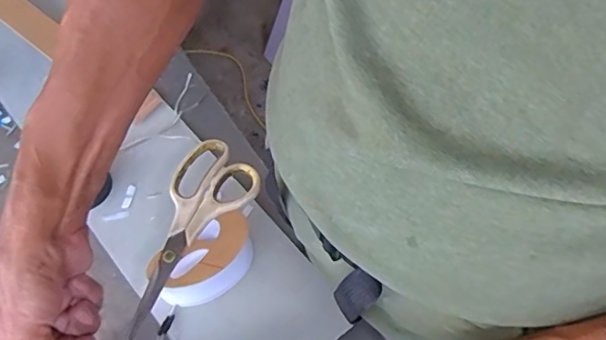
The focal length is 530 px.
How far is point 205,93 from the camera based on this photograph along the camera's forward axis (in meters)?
0.599

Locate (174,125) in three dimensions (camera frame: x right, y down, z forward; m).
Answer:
(-0.138, -0.048, 0.565)

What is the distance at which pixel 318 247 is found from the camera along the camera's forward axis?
39.0 cm

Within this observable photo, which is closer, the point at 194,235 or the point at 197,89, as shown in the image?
the point at 194,235

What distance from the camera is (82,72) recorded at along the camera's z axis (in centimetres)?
33.8

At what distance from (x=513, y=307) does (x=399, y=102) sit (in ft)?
0.445

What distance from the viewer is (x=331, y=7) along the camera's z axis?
0.273m

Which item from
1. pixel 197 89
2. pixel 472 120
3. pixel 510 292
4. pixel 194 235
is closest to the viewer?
pixel 472 120

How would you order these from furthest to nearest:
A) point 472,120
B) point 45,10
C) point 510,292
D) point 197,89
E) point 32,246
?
point 45,10, point 197,89, point 32,246, point 510,292, point 472,120

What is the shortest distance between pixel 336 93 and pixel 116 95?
0.153m

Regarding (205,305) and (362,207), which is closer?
(362,207)

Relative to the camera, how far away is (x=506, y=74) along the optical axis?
0.242 metres

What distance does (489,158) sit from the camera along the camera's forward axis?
24.6 centimetres

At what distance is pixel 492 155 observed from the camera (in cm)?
24.7

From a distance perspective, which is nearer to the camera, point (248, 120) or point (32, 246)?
point (32, 246)

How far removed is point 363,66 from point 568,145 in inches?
4.02

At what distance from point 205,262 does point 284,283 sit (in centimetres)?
8.2

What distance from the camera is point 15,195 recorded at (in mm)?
321

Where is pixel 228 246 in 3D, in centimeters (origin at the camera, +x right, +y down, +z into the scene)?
(-6.4, 6.6, 45.7)

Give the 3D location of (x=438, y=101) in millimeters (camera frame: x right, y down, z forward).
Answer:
(66, -33, 258)

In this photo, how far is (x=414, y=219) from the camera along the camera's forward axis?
0.906ft

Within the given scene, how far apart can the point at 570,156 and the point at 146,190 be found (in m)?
0.403

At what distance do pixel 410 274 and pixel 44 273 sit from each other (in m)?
0.221
